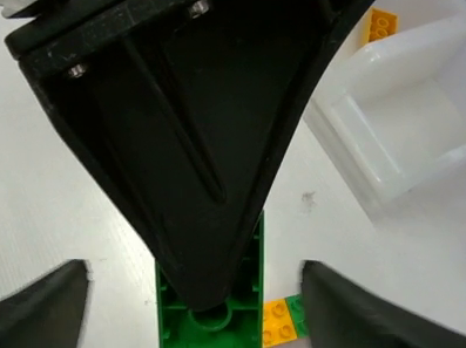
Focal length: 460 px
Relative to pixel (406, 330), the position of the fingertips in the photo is higher.
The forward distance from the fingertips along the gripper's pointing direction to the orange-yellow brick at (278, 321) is 3.0 inches.
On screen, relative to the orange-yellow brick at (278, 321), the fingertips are higher.
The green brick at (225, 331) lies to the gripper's right.
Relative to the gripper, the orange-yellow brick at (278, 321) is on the right.
